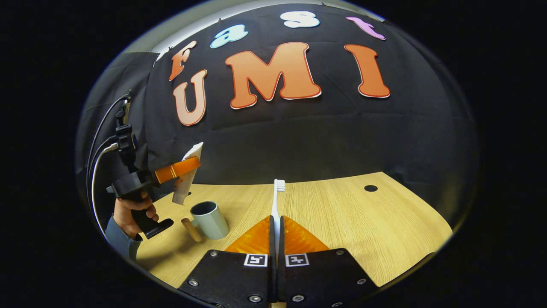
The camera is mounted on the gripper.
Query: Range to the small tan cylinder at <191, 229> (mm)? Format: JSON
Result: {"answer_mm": 220}
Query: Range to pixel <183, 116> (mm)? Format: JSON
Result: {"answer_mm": 575}
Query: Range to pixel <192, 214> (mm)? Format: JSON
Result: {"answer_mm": 233}
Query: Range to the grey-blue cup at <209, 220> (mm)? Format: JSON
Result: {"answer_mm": 243}
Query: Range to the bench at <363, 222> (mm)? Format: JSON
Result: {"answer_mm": 244}
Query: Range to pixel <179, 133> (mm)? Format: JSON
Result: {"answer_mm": 611}
